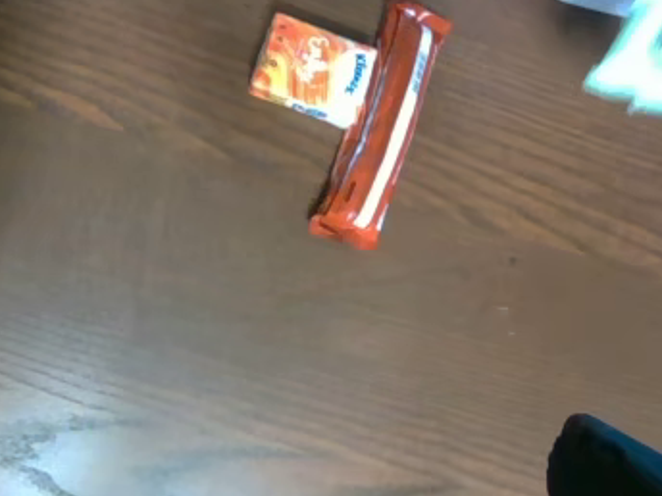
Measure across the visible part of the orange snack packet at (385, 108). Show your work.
True span ≈ 17.6 cm
Edges: (341, 239), (421, 6)
Span in the image = sqrt((421 - 341)^2 + (239 - 6)^2) = 246 px
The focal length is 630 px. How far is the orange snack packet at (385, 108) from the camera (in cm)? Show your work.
Depth = focal length * true span / span in the image = 630 * 17.6 / 246 = 45.1 cm
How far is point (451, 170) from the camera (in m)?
0.45
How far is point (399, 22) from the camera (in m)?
0.44
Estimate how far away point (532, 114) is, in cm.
46.5
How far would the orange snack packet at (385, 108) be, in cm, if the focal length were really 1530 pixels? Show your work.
Depth = focal length * true span / span in the image = 1530 * 17.6 / 246 = 109.5 cm
